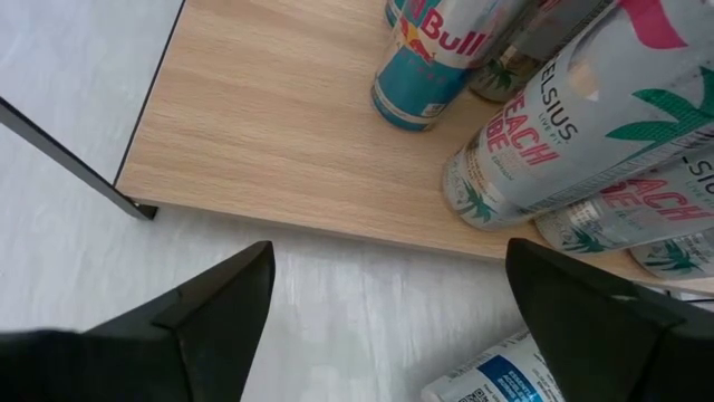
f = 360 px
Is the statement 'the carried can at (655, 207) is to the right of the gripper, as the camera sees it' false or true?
true
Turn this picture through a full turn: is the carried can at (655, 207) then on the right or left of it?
right
